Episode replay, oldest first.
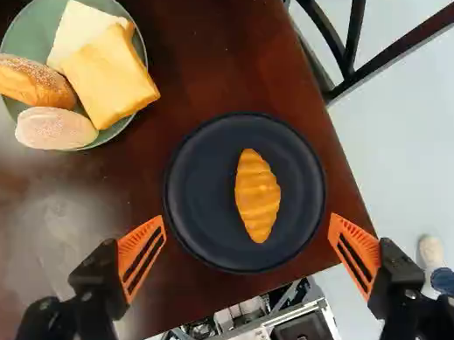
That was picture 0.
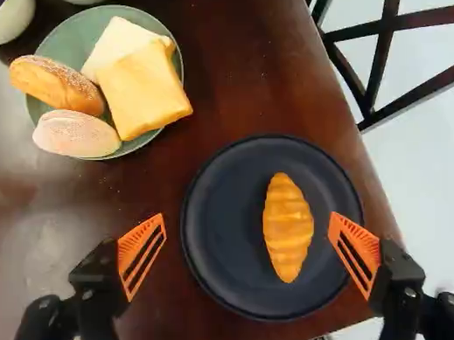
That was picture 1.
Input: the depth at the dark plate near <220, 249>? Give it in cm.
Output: The dark plate near <220, 249> sits about 30.1 cm away.
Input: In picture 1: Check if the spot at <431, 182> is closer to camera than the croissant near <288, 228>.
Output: no
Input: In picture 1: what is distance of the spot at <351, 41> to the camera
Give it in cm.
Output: I'd estimate 106.5 cm.
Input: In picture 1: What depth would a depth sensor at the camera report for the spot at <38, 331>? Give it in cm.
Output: 9.3 cm from the camera.
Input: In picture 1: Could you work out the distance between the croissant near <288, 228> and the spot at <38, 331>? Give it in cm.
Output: Straight line: 22.7 cm.
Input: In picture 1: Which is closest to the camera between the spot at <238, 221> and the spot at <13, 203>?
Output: The spot at <238, 221> is closest.
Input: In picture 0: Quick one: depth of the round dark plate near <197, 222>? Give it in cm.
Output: Depth: 35.0 cm.
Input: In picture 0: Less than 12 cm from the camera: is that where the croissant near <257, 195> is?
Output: no
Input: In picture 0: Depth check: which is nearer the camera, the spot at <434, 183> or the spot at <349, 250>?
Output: Looks like the spot at <349, 250>.
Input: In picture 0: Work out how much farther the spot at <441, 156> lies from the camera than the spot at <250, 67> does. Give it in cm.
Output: That's about 61.6 cm.
